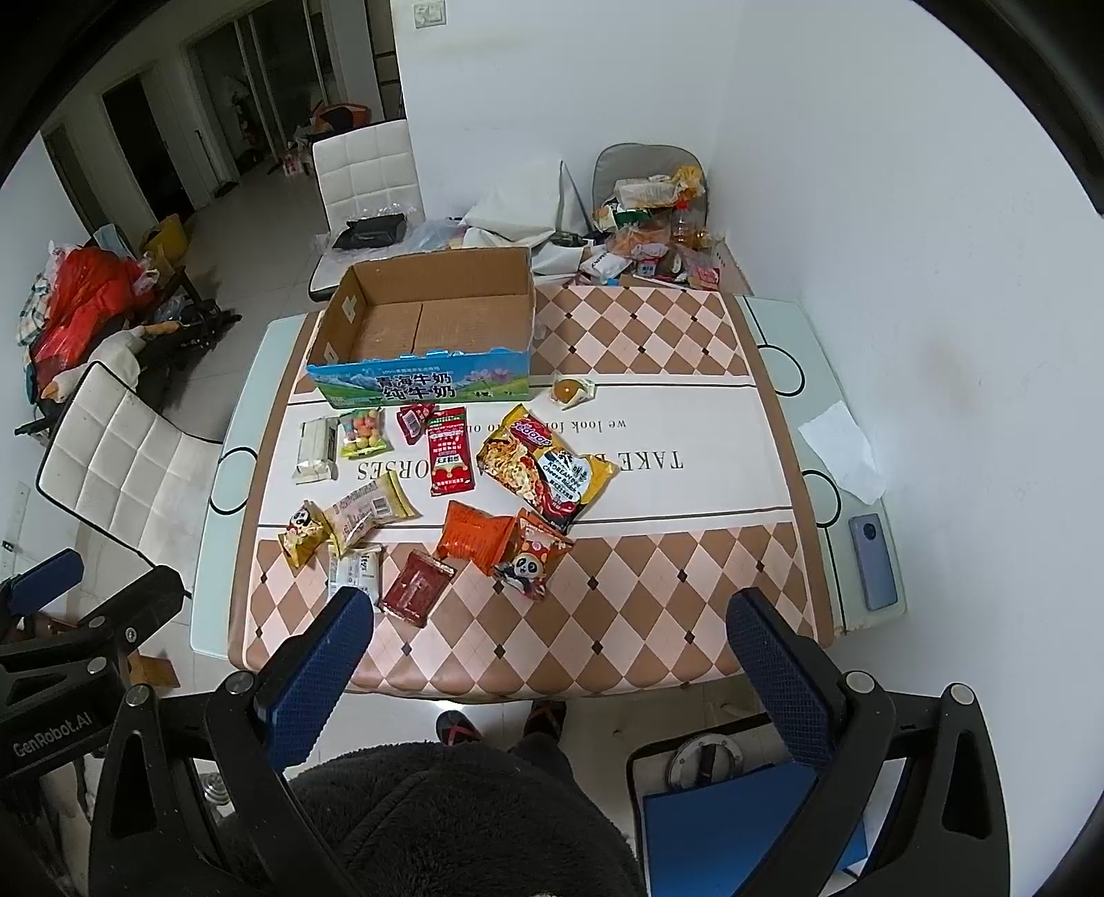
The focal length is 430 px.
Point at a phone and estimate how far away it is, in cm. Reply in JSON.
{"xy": [874, 561], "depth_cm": 55.6}
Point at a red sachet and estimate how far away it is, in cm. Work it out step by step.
Position in the image: (450, 450)
Opposite edges: (428, 454), (469, 449)
Apparent size = sqrt((469 - 428)**2 + (454 - 449)**2) = 41 px
Actual size ~ 6.4 cm
Depth = focal length * actual size / apparent size = 430 * 6.4 / 41 = 67.1 cm
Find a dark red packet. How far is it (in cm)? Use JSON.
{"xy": [417, 587], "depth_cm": 53.5}
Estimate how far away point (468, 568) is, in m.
0.559
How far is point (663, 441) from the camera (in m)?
0.649
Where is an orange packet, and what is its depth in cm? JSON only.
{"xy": [476, 537], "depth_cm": 53.9}
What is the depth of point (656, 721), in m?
1.082
